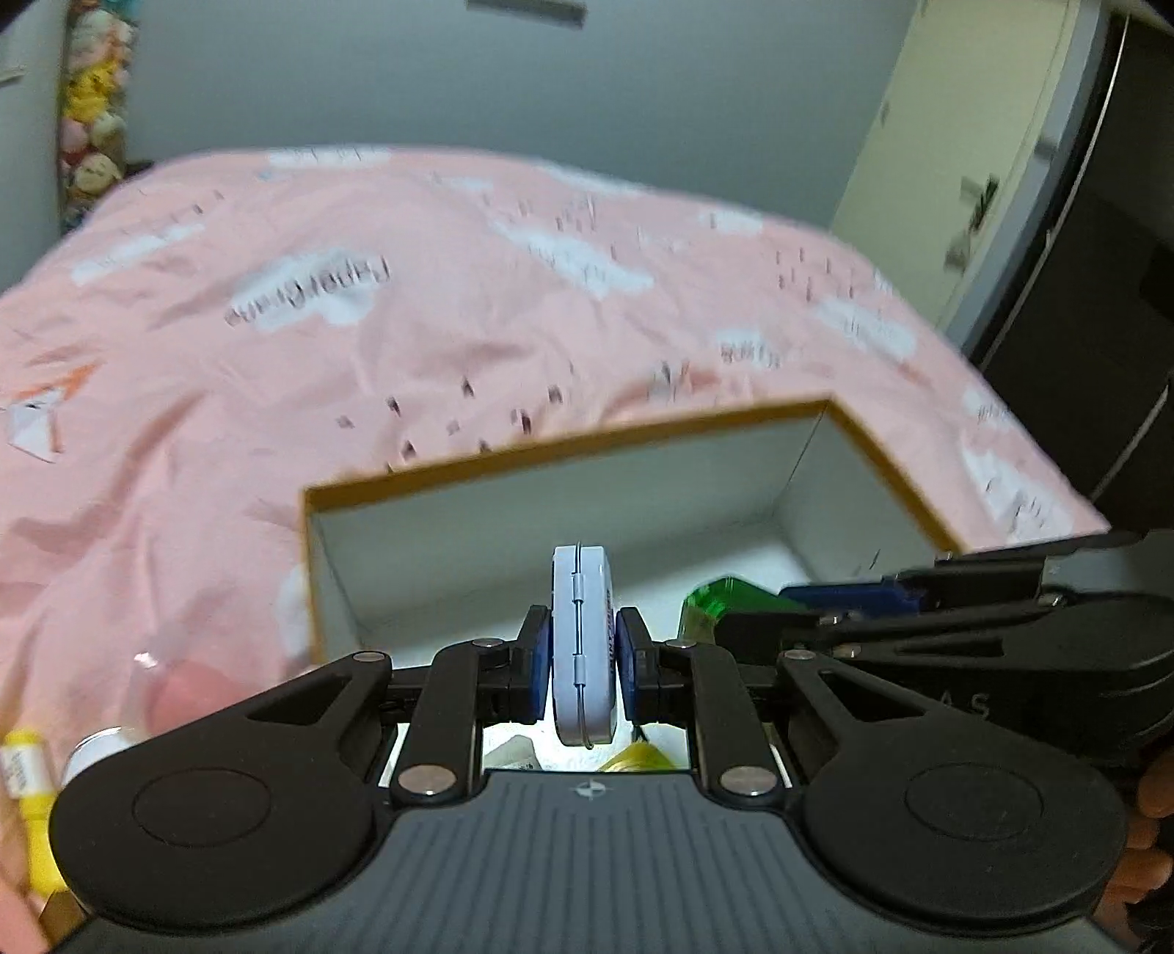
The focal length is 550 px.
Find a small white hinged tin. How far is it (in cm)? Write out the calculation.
Pixel: (580, 638)
Endpoints: (552, 647), (614, 646)
Size in the image = √((614 − 552)² + (647 − 646)²) = 62 px
True size ≈ 1.4 cm
Distance from the camera = focal length × true size / size in the image = 550 × 1.4 / 62 = 12.4 cm
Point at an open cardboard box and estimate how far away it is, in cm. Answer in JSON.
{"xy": [587, 447], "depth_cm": 25.5}
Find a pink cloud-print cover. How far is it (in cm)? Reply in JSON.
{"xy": [367, 331], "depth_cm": 44.1}
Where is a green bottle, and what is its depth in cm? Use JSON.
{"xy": [724, 598], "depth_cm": 18.1}
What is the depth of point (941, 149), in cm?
157.4
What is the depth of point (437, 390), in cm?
42.7
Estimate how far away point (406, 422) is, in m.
0.36
